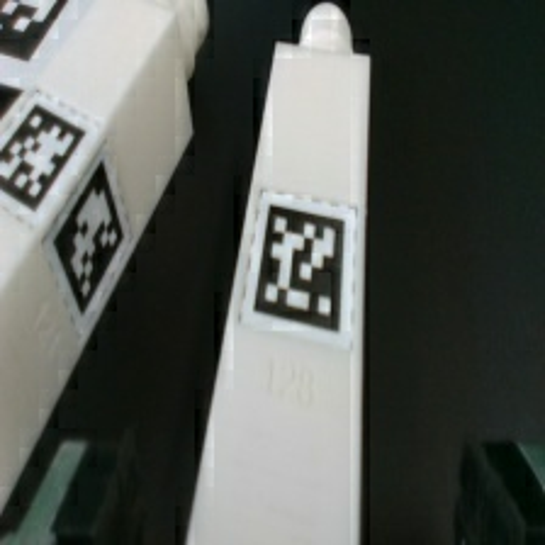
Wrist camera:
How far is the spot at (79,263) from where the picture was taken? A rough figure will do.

11 centimeters

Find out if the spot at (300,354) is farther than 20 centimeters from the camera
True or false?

False

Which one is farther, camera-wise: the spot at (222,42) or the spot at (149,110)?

The spot at (222,42)

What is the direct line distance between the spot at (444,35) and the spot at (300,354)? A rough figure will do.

14 centimeters

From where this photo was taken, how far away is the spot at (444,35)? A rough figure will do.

18 centimeters

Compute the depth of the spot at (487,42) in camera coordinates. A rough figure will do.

18 centimeters

